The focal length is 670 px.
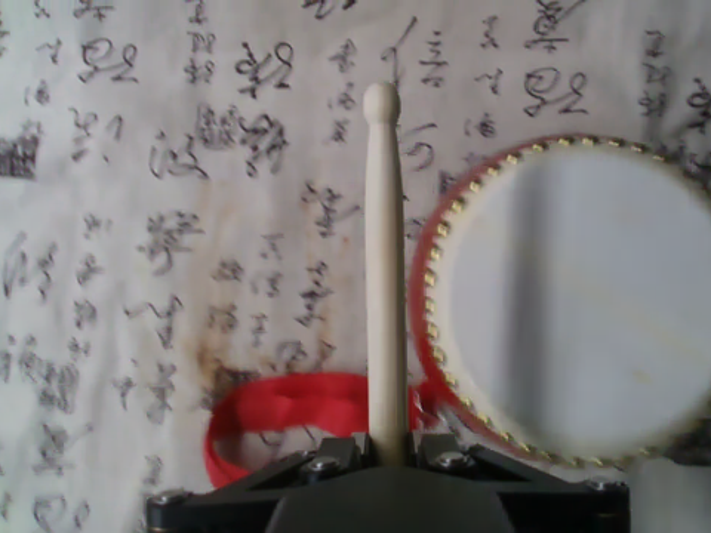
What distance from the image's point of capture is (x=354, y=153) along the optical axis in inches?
17.53

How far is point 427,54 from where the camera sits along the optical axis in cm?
44.1

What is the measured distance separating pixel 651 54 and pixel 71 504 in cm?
47.6

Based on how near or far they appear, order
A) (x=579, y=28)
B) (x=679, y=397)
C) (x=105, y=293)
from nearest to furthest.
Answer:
(x=679, y=397) → (x=579, y=28) → (x=105, y=293)

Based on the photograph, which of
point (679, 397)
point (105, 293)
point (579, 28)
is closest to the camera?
point (679, 397)

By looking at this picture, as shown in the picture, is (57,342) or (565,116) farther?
(57,342)

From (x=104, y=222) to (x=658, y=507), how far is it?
0.403 metres

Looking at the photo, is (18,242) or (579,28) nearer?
(579,28)

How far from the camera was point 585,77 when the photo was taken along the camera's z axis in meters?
0.427

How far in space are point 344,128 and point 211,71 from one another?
9.7cm

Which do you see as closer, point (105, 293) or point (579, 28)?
point (579, 28)

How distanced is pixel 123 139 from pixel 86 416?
185 millimetres

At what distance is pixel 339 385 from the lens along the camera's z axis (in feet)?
1.411

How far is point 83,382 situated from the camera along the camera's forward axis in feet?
1.500

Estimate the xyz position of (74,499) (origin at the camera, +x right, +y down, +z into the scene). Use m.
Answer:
(-0.182, 0.152, 0.453)

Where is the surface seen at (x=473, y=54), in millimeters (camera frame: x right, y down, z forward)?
(78, -140, 437)

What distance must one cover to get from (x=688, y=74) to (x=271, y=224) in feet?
0.940

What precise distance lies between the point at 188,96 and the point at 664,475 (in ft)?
1.295

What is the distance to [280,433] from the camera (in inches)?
17.22

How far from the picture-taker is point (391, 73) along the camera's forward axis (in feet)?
1.455

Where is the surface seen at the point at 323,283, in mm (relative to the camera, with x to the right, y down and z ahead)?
(-21, 11, 444)

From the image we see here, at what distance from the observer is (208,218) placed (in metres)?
0.454

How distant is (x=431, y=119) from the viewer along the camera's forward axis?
1.445 feet
